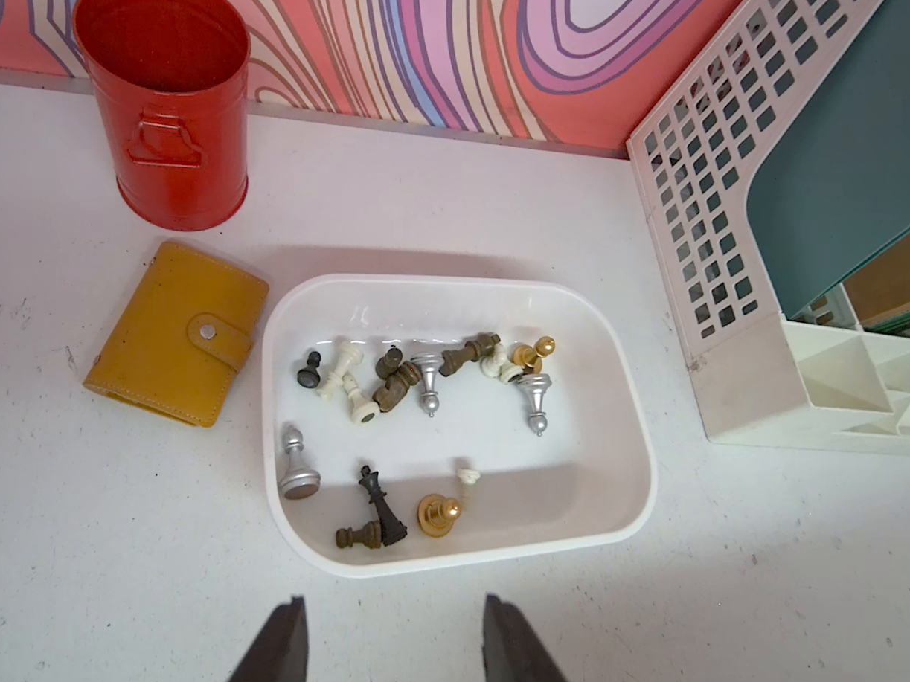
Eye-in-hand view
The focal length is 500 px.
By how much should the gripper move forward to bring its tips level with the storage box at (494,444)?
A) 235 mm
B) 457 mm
A)

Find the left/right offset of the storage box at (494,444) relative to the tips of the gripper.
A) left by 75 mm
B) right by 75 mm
B)

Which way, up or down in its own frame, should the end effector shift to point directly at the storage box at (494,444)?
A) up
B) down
B)

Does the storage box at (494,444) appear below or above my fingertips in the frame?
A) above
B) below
A)

